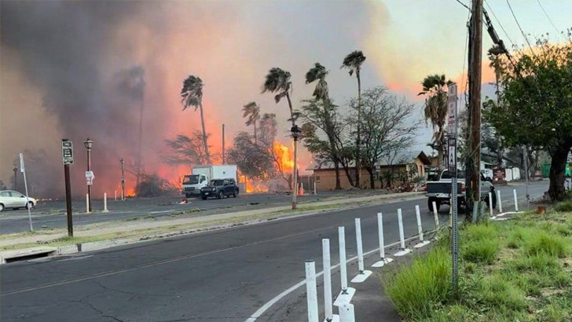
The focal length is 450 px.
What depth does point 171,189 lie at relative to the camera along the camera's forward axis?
197 ft

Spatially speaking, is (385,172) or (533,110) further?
(385,172)

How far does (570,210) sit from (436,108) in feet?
86.5

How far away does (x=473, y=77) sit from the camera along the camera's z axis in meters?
12.9

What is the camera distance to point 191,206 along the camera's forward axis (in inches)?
1162

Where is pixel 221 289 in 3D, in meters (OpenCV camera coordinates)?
(-1.01, 2.01, 6.96)

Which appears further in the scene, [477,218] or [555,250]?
[477,218]

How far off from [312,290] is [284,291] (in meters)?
2.82

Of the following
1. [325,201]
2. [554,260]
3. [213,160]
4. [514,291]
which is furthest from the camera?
[213,160]

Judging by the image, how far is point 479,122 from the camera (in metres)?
12.9

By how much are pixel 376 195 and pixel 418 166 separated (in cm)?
2440

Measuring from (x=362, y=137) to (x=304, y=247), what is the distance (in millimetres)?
36263

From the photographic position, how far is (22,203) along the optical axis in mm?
33031

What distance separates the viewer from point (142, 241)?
13.4 meters

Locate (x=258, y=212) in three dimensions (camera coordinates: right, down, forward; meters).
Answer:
(-1.37, 2.53, 21.94)

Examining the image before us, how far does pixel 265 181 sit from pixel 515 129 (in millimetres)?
49984

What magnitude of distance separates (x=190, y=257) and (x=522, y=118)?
590 inches

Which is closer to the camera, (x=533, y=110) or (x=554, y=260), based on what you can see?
(x=554, y=260)

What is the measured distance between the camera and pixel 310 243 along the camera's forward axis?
11.6 meters

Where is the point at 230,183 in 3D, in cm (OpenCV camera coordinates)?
(-509, 206, 4094)

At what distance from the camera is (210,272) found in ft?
27.1

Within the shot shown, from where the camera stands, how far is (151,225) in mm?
17469

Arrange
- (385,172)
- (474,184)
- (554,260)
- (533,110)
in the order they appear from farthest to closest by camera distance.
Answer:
(385,172), (533,110), (474,184), (554,260)
